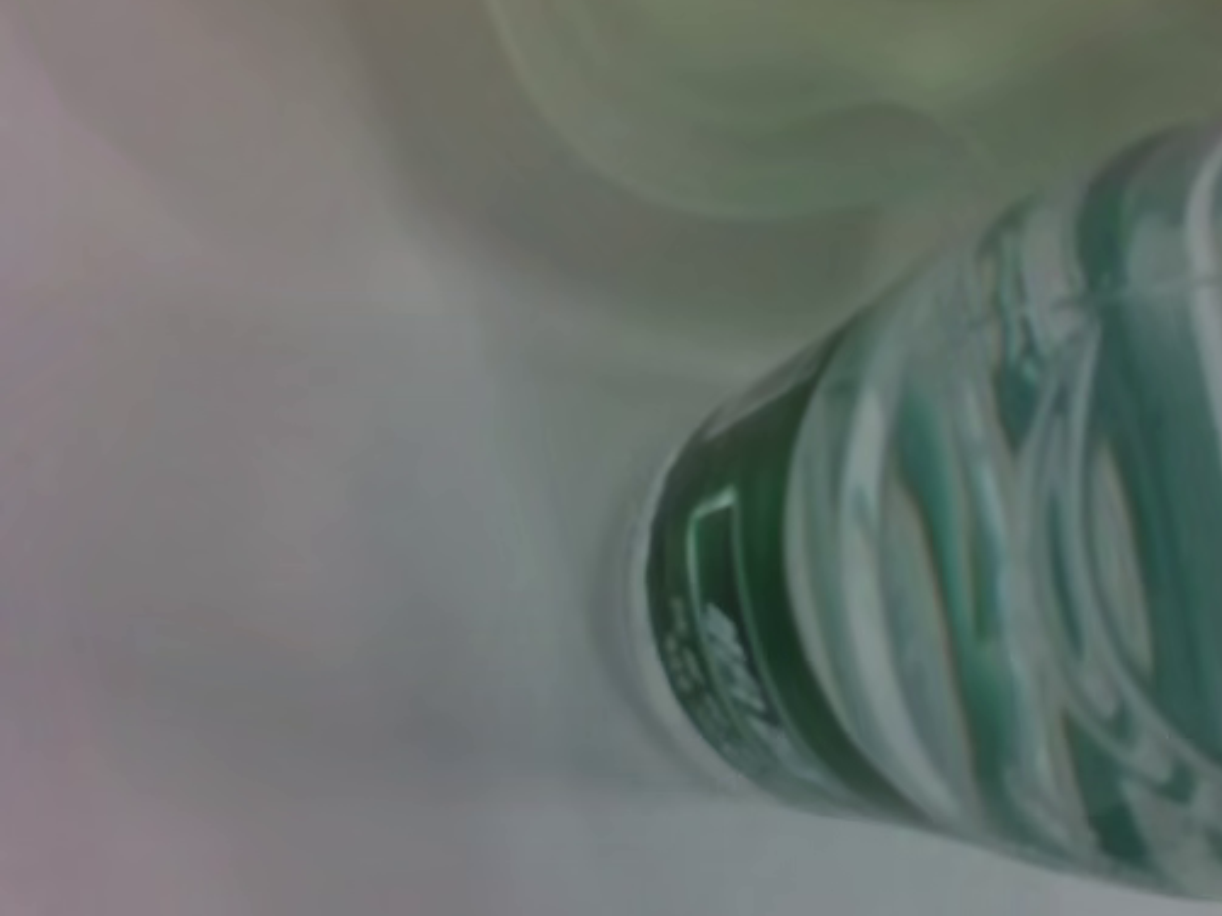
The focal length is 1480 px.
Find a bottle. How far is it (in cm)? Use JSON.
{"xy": [1126, 562], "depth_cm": 9.2}
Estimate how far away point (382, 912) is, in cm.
19.3
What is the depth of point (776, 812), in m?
0.210
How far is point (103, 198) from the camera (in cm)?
19.2
